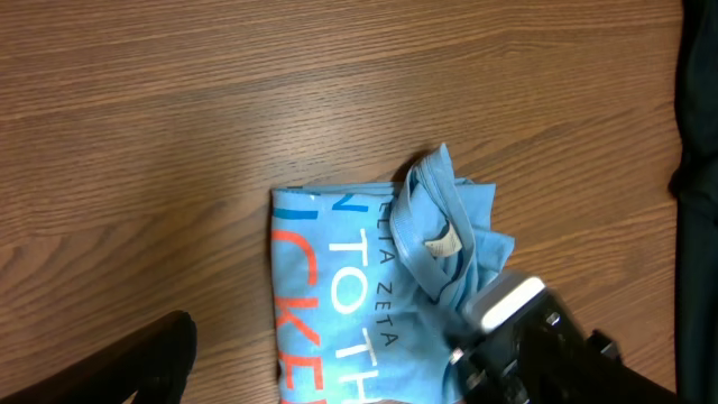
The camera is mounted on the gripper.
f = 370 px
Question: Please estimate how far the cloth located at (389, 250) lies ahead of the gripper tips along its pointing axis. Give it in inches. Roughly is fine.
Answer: ~8 inches

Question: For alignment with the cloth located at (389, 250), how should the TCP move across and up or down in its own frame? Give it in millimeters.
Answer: right 26 millimeters / down 107 millimeters

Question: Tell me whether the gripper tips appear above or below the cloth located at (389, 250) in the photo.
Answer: below

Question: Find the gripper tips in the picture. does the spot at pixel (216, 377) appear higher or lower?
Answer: lower

